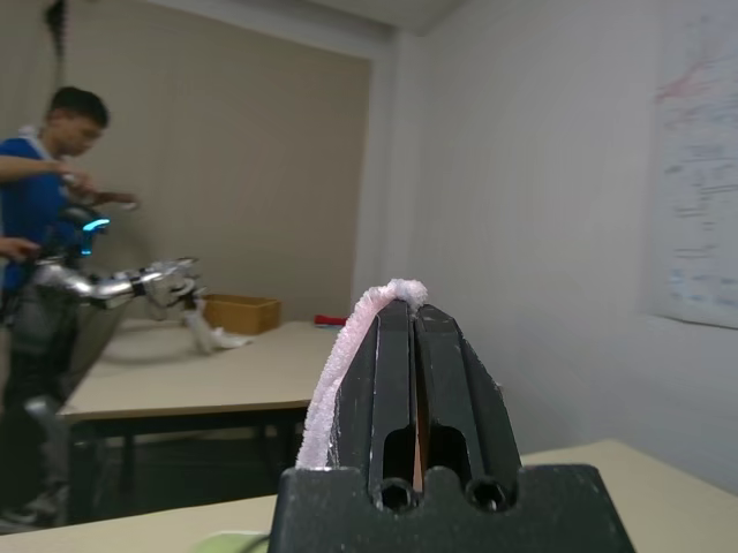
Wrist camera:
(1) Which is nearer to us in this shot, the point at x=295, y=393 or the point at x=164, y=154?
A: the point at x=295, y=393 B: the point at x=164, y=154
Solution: A
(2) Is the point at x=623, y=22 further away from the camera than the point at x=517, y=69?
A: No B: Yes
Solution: A
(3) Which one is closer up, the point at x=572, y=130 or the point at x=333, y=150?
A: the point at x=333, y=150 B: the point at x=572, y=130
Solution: B
